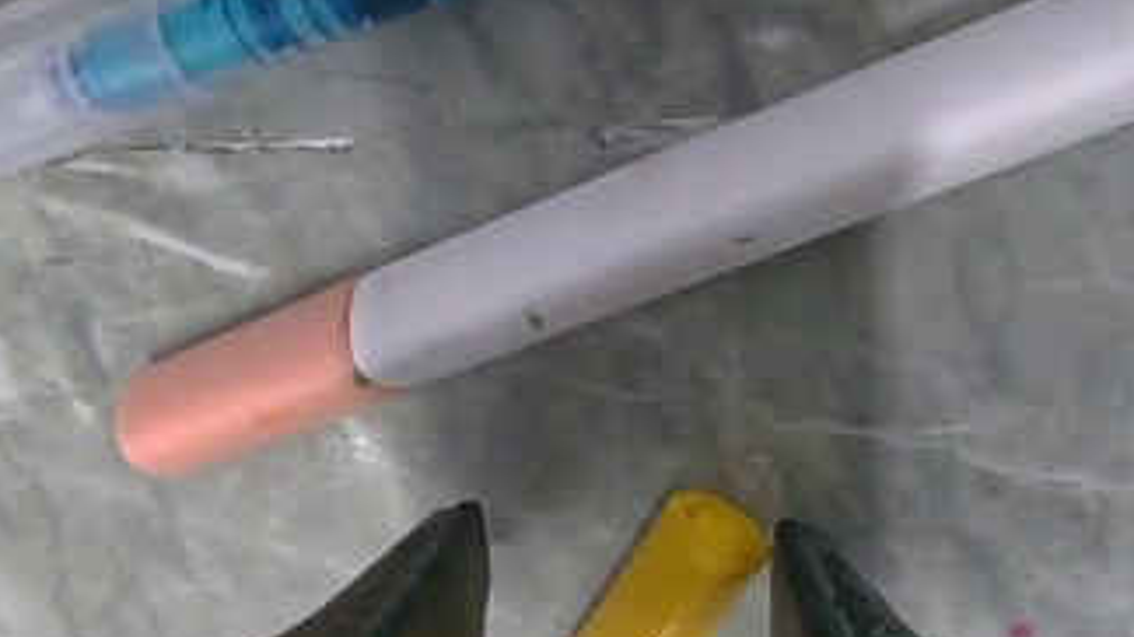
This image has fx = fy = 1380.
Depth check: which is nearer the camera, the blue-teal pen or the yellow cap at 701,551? blue-teal pen
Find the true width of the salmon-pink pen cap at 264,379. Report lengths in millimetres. 12
